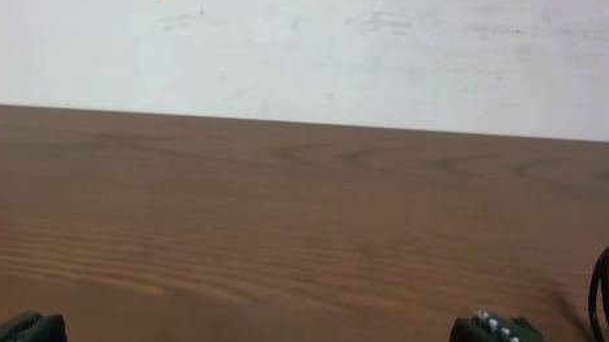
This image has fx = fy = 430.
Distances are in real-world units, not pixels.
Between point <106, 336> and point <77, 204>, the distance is 18 centimeters.
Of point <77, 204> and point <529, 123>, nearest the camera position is point <77, 204>.
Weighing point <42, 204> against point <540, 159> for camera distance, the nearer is point <42, 204>.
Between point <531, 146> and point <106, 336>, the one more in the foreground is point <106, 336>.
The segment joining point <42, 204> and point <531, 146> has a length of 60 centimeters.
